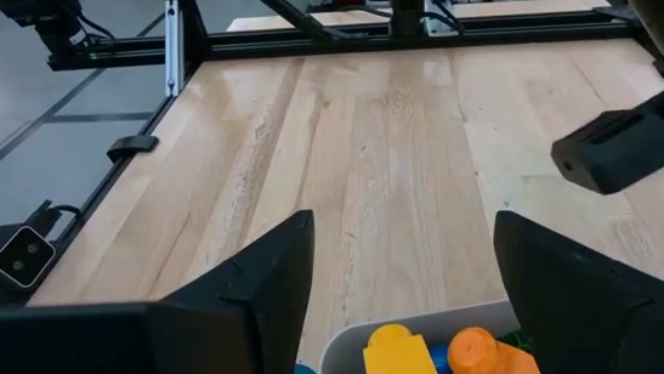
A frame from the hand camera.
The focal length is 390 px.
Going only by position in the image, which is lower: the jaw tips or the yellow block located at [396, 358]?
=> the yellow block located at [396, 358]
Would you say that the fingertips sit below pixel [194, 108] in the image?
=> yes
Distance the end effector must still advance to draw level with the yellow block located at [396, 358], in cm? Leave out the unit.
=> 4.8
